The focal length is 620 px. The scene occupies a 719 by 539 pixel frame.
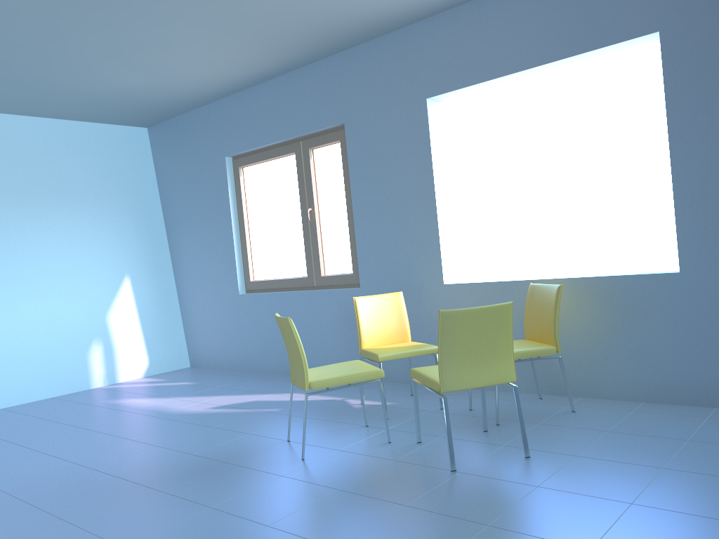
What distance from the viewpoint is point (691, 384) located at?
129 inches

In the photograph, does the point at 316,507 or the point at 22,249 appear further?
the point at 22,249

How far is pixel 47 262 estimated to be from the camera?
18.0ft

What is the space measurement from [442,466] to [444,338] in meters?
0.58

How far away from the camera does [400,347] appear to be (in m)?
3.85

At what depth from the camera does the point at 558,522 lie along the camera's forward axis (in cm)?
211

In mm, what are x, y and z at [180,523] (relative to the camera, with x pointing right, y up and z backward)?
(-690, -983, -2405)

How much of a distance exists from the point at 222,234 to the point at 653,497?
14.5 feet

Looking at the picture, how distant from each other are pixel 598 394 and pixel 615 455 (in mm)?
971

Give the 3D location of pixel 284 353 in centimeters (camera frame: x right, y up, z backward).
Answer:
(-65, -72, -537)

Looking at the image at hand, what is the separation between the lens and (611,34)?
11.2 feet

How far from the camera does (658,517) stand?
2.07 meters

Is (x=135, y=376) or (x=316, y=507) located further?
(x=135, y=376)

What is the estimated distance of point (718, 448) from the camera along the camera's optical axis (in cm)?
265

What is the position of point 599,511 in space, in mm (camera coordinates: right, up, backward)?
(836, -841, -2164)

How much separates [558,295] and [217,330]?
360 centimetres

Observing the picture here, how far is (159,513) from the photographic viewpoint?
2.53m

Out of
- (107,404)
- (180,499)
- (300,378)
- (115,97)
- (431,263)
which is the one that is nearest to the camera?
(180,499)

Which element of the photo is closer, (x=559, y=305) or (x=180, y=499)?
(x=180, y=499)

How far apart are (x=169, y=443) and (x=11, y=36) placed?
2639 millimetres

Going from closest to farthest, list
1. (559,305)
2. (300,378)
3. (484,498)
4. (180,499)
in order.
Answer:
1. (484,498)
2. (180,499)
3. (300,378)
4. (559,305)

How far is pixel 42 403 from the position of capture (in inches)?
203

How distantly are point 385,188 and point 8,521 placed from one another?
301 centimetres
